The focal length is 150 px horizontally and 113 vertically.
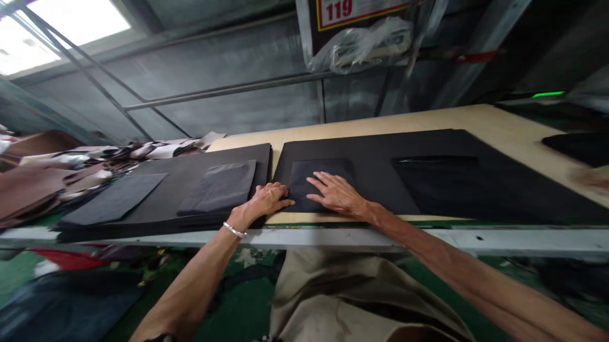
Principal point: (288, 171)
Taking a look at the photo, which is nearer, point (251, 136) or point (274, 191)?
point (274, 191)

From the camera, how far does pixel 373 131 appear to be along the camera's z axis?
566 mm

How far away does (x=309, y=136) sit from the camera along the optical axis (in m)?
0.65

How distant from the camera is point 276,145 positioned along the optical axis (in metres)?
0.66

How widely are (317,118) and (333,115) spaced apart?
0.17 metres

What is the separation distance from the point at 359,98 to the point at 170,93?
1.83m

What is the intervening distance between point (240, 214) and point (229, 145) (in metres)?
0.56

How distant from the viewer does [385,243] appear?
11.13 inches

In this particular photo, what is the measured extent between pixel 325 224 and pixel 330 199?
0.266ft

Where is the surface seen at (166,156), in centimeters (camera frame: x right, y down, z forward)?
(-61.2, -10.2, 76.7)

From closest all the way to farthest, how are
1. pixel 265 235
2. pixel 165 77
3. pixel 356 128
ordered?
pixel 265 235, pixel 356 128, pixel 165 77

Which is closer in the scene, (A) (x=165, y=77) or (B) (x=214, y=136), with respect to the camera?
(B) (x=214, y=136)

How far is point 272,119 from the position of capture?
1.69 meters

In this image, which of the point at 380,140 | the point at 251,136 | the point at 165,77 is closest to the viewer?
the point at 380,140

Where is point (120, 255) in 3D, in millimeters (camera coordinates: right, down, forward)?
(-932, 620, 846)

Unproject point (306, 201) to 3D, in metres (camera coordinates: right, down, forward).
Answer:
(0.047, 0.100, 0.385)

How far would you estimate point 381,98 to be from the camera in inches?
39.17

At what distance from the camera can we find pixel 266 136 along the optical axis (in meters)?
0.75

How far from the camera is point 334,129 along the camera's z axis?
65.3 centimetres

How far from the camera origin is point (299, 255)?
41.7 cm

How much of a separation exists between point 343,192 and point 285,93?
5.158ft

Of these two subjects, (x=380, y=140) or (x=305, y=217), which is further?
(x=380, y=140)

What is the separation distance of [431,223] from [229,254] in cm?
38.4
